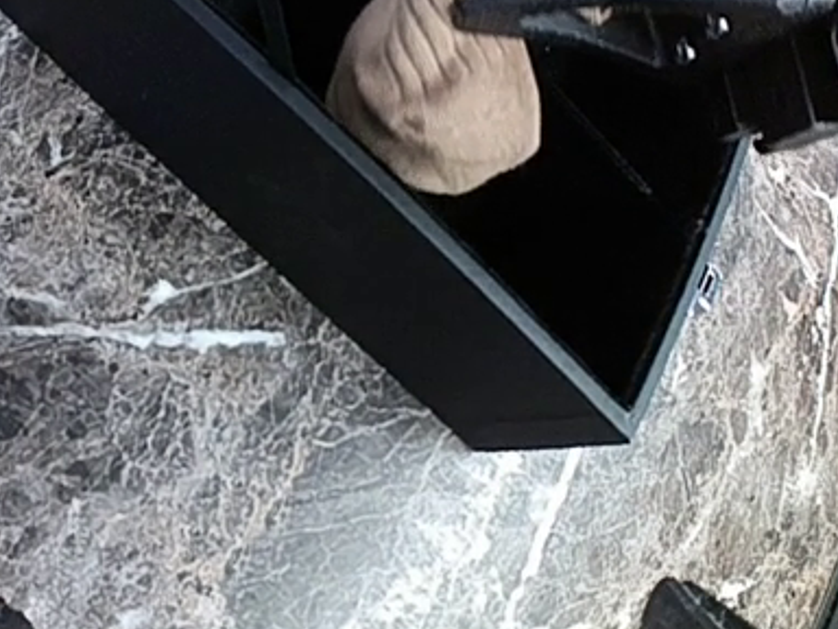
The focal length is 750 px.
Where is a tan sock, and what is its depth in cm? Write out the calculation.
Pixel: (437, 99)
Edge pixels: (363, 13), (532, 64)
Size in the image = sqrt((532 - 363)**2 + (64 - 13)**2) = 177 px
Actual size ~ 4.5 cm
Depth = focal length * actual size / size in the image = 750 * 4.5 / 177 = 19.1 cm
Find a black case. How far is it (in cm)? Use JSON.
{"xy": [509, 295], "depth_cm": 18.1}
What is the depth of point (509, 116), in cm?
18.4
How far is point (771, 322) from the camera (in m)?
0.341
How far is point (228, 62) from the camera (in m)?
0.173
